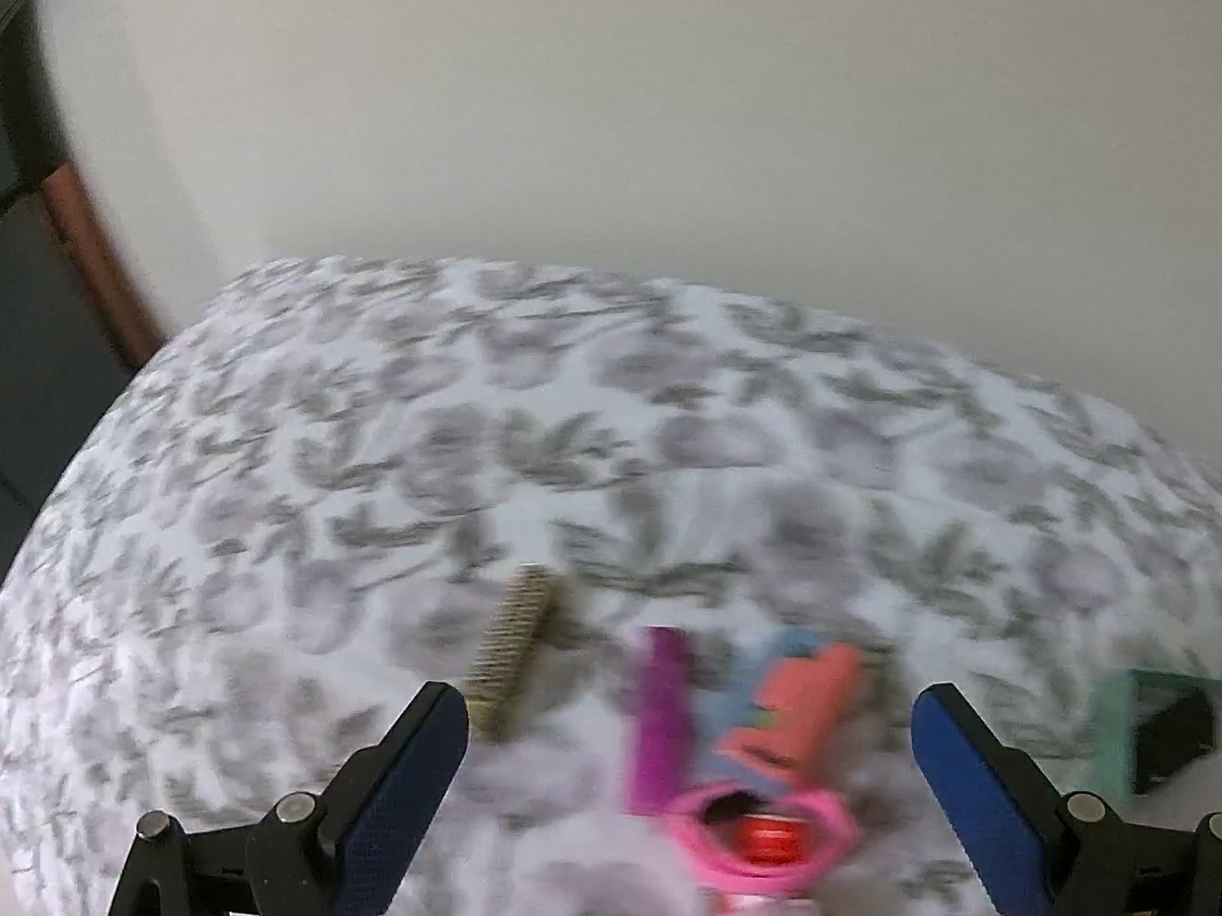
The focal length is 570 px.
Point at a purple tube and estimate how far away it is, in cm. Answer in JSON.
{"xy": [665, 724], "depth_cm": 21.4}
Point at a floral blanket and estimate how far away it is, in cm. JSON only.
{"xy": [295, 523], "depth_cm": 28.1}
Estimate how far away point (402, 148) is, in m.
0.369
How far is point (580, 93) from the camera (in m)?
0.305
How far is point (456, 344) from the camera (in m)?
0.358
